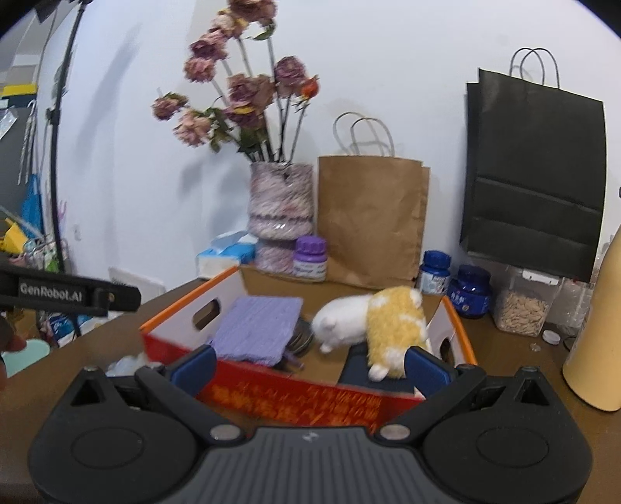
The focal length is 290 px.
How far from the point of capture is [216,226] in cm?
75.2

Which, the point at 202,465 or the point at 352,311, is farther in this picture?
the point at 352,311

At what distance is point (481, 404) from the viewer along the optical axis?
2.96 inches

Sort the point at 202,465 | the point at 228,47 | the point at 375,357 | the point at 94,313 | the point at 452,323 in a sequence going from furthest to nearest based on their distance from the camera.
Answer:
1. the point at 228,47
2. the point at 452,323
3. the point at 375,357
4. the point at 94,313
5. the point at 202,465

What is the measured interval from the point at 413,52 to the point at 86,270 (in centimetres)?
167.0

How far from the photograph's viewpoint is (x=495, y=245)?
15.44 inches

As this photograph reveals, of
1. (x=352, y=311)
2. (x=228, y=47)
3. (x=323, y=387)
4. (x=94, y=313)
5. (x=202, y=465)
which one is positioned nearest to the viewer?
(x=202, y=465)

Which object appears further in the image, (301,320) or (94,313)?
(301,320)

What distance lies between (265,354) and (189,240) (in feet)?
2.075

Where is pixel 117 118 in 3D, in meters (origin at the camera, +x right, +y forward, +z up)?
(-0.755, 0.802, 0.634)

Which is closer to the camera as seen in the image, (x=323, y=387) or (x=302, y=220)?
(x=323, y=387)

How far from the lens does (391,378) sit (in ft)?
0.794

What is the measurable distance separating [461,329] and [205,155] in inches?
28.68

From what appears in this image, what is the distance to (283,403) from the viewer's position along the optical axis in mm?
233

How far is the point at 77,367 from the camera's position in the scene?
0.273 m

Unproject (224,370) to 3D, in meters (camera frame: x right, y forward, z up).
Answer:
(-0.075, 0.235, -0.079)

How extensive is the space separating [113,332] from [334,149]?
539 mm

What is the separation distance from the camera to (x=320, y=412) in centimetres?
22.7

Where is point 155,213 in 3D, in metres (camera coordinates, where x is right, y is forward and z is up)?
(-0.520, 0.842, 0.223)

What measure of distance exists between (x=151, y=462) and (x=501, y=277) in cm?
55.8

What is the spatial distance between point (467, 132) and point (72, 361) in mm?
752

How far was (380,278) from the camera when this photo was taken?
52.5 cm

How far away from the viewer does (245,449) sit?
0.050m
